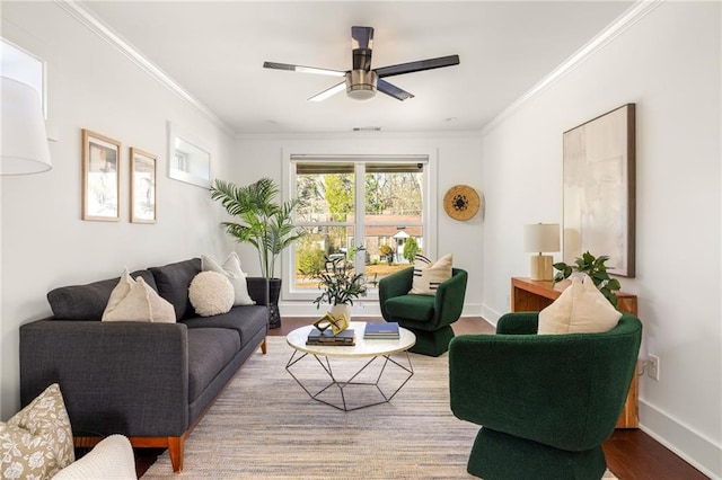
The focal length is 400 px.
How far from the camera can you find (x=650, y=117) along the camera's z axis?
2328 mm

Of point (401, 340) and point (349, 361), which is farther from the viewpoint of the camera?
point (349, 361)

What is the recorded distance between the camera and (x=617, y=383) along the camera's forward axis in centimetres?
154

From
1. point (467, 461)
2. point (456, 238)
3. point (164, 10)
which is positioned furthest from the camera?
point (456, 238)

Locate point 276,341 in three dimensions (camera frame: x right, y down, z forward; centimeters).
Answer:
(-89, 108, 419)

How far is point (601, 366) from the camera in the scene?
4.92 feet

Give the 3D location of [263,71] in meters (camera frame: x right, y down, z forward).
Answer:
(-0.81, -1.40, 3.30)

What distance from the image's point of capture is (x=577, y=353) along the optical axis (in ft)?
4.96

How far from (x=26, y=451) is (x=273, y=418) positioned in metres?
1.27

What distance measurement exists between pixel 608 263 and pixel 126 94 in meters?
3.63

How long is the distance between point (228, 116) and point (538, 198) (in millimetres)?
3537

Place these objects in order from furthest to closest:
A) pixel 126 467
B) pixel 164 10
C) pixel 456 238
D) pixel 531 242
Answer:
1. pixel 456 238
2. pixel 531 242
3. pixel 164 10
4. pixel 126 467

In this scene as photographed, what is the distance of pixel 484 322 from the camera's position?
5.07 meters

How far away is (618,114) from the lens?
8.34ft

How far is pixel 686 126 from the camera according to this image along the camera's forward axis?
2068mm

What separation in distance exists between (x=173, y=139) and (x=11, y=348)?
2296 millimetres

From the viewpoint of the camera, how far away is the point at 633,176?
245cm

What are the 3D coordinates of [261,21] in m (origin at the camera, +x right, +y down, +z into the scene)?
(-0.64, -1.39, 2.53)

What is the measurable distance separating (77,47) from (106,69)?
297 millimetres

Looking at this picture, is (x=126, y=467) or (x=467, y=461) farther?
(x=467, y=461)

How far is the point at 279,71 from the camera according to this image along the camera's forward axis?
129 inches

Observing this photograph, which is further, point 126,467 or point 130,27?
point 130,27

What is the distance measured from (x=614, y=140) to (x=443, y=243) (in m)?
2.96
